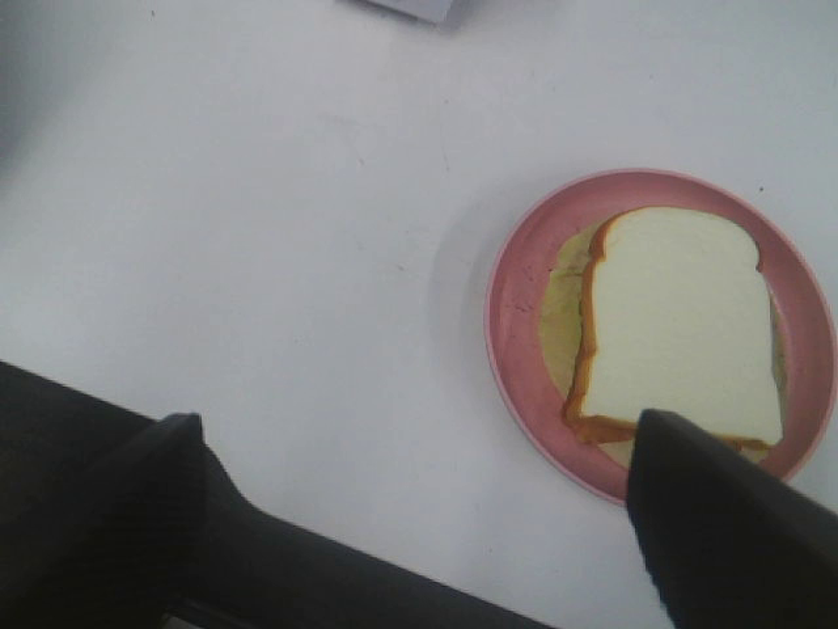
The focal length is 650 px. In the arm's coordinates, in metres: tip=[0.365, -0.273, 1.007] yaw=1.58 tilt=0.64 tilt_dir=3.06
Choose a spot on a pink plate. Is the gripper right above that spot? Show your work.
Pink plate: pixel (512, 300)
Where the gripper would land: (376, 470)
Gap right in the image ~ 0.084 m
Gap up in the image ~ 0.103 m
Image right, in the arm's axes = (cos(yaw), sin(yaw)) = (cos(1.58), sin(1.58)) = (-0.009, 1.000)
Image up, in the arm's axes = (-sin(yaw), cos(yaw)) = (-1.000, -0.009)
Move = gap right * image right + gap up * image up = 0.084 * (-0.009, 1.000) + 0.103 * (-1.000, -0.009) = (-0.104, 0.083) m
Target = tip + move = (0.365, -0.273) + (-0.104, 0.083) = (0.261, -0.190) m
Length of the move = sqrt((-0.104)**2 + 0.083**2) = 0.133 m
Lined up (within 0.02 m)? 0.133 >= 0.02, so no
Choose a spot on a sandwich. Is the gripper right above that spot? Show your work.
Sandwich: pixel (676, 328)
Where the gripper would land: (376, 470)
Gap right in the image ~ 0.164 m
Gap up in the image ~ 0.076 m
Image right, in the arm's axes = (cos(yaw), sin(yaw)) = (cos(1.58), sin(1.58)) = (-0.009, 1.000)
Image up, in the arm's axes = (-sin(yaw), cos(yaw)) = (-1.000, -0.009)
Move = gap right * image right + gap up * image up = 0.164 * (-0.009, 1.000) + 0.076 * (-1.000, -0.009) = (-0.077, 0.163) m
Target = tip + move = (0.365, -0.273) + (-0.077, 0.163) = (0.288, -0.110) m
Length of the move = sqrt((-0.077)**2 + 0.163**2) = 0.180 m
Lined up (within 0.02 m)? 0.180 >= 0.02, so no
